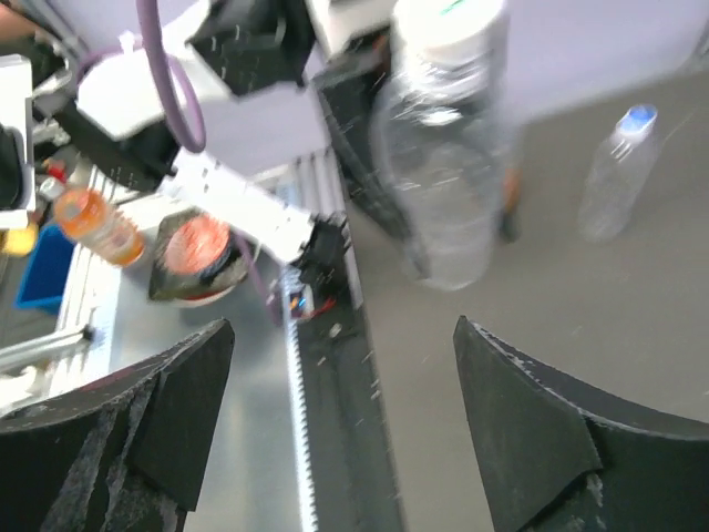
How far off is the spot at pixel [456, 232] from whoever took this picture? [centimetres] 21.7
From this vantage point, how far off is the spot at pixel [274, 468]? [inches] 23.8
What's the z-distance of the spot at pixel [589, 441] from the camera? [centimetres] 6.8
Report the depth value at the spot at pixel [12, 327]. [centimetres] 193.8
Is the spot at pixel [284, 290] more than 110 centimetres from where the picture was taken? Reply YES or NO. NO.
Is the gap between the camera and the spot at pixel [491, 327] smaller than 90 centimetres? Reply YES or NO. YES.
